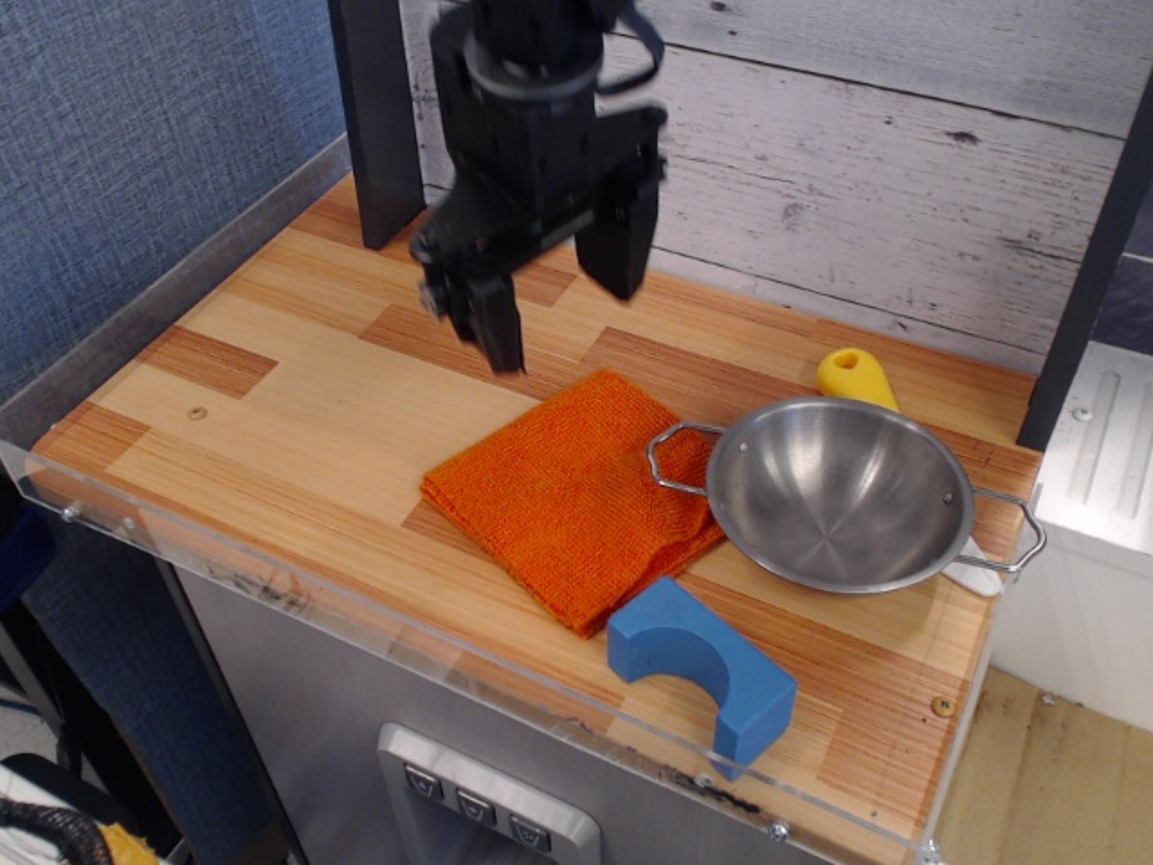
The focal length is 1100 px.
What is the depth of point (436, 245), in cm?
33.0
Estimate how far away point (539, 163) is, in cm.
32.8
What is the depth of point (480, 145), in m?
0.34
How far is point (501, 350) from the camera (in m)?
0.37
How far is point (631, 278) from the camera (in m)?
0.40
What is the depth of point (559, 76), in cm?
30.5
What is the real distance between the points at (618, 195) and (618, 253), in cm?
2.6
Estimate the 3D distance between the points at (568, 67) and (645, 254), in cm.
9.7
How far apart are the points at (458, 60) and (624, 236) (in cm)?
8.9
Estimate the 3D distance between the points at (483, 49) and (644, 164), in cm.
8.2
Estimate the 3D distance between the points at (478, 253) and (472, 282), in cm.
1.0
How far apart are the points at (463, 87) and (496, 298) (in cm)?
6.4
